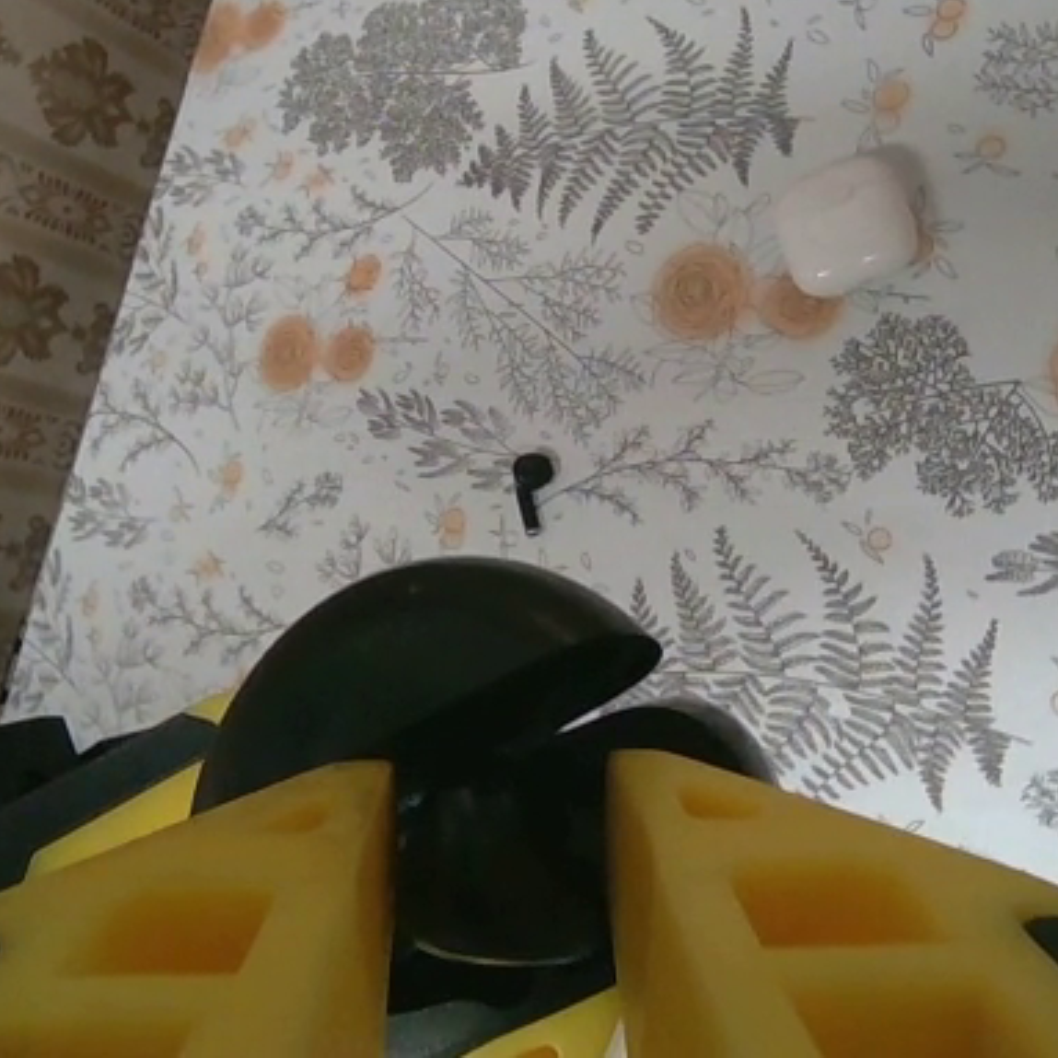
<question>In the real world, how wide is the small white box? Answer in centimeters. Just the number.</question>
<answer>4.5</answer>
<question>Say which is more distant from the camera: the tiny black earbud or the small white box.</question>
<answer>tiny black earbud</answer>
